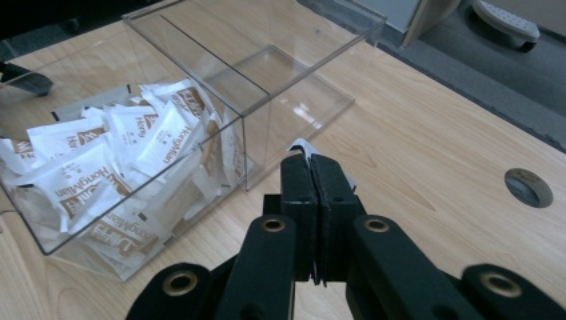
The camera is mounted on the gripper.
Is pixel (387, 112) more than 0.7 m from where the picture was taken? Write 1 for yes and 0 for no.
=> 0
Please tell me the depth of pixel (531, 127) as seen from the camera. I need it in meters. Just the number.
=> 1.218
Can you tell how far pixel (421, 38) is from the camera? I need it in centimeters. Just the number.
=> 151.9
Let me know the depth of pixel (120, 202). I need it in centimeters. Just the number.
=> 16.3
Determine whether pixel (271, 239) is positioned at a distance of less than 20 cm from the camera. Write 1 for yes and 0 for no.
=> 1
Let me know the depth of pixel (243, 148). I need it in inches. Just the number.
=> 9.0
